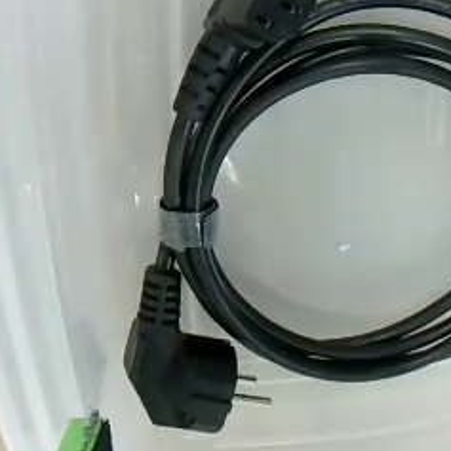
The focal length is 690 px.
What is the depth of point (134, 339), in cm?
23.9
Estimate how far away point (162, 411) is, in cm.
24.2
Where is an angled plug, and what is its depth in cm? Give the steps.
Pixel: (176, 375)
Endpoints: (129, 339), (237, 361)
Apparent span = √((237 - 129)² + (361 - 339)²) = 110 px
Actual span ≈ 4.0 cm
Distance from the camera = focal length × actual span / apparent span = 690 × 4.0 / 110 = 25.1 cm
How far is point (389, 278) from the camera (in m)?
0.274
